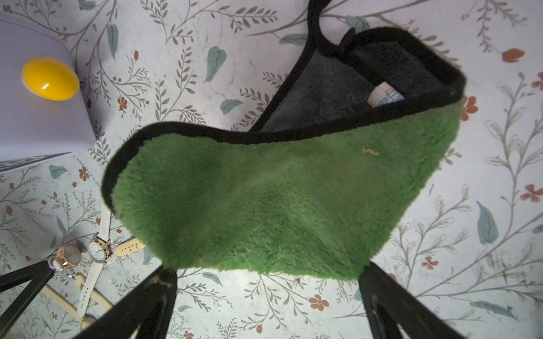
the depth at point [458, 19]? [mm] approx. 135 millimeters
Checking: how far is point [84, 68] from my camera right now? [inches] approx. 8.4 inches
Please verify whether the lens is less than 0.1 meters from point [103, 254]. no
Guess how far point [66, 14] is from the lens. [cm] approx. 20.6 centimeters
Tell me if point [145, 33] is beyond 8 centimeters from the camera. yes
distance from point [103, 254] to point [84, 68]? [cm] approx. 21.6 centimeters
